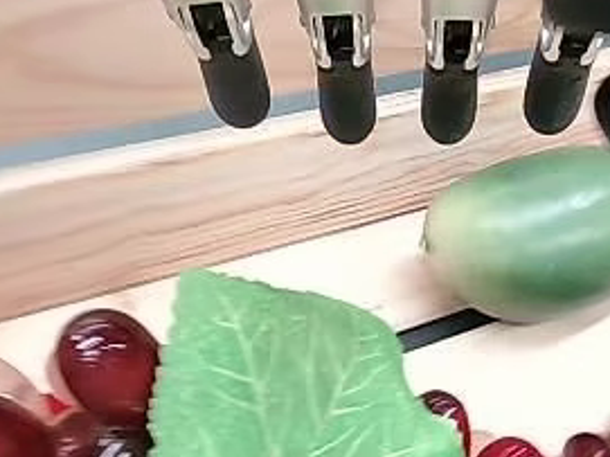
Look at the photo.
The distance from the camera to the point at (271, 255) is 12.5 in.
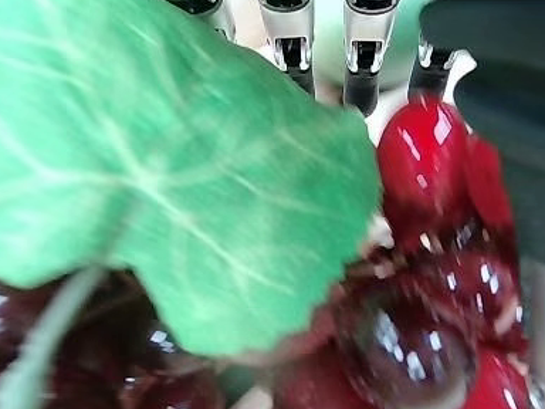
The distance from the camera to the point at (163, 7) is 3.4 in.
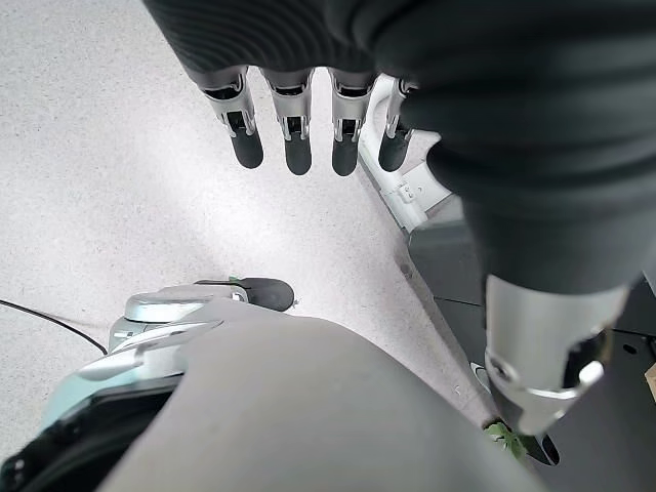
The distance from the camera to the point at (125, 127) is 21.3 in.
